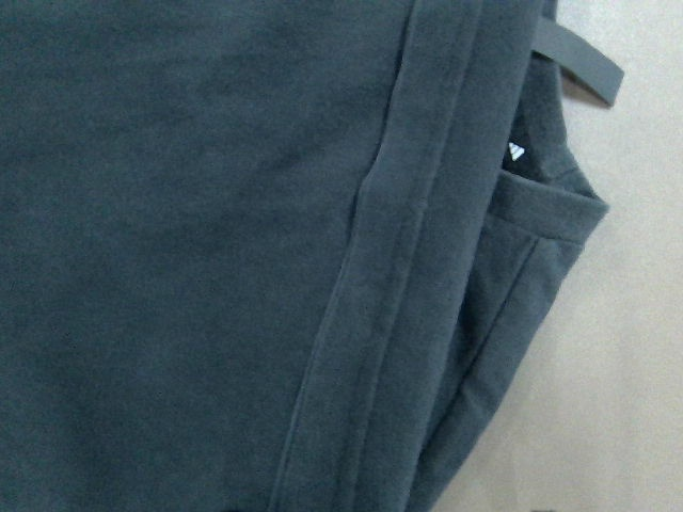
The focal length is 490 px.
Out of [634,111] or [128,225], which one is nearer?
[128,225]

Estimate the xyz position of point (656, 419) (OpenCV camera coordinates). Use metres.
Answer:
(0.101, 0.053, 0.159)

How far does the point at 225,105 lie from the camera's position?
6.41 inches

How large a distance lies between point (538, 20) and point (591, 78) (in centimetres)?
2.8

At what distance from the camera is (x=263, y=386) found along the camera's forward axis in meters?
0.148

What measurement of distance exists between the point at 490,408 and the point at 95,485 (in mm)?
117

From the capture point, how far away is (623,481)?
154 millimetres

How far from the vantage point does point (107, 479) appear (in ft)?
0.459

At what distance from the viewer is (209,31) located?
0.547 ft

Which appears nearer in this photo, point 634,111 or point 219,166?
point 219,166

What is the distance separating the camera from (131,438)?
14.3 cm

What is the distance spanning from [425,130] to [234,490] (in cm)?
12.7

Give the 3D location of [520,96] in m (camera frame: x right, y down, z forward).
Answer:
(0.062, -0.055, 0.171)

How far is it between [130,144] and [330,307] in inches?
3.27

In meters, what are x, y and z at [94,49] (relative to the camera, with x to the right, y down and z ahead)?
(-0.082, -0.068, 0.162)

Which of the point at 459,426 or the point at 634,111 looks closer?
the point at 459,426

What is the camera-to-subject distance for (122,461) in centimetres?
14.1

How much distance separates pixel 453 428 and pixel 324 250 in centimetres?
6.7

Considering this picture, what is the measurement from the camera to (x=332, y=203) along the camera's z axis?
15.9 centimetres

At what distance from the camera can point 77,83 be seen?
0.526 ft

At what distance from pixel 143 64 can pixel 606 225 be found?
6.53 inches
